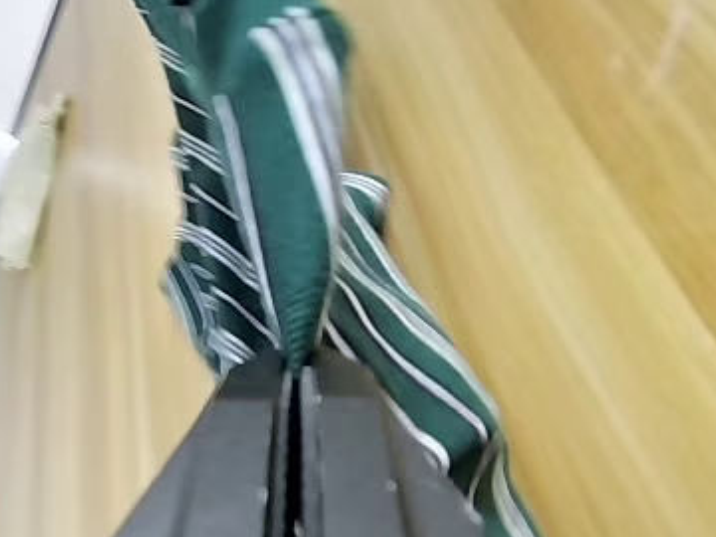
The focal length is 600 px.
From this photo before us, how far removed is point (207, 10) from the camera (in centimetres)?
14.2

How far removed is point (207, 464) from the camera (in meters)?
0.065

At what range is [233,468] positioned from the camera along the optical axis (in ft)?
0.215

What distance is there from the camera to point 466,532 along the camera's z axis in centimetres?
6.2

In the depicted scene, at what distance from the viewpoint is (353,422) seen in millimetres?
73

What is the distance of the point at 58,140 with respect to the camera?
2.307ft
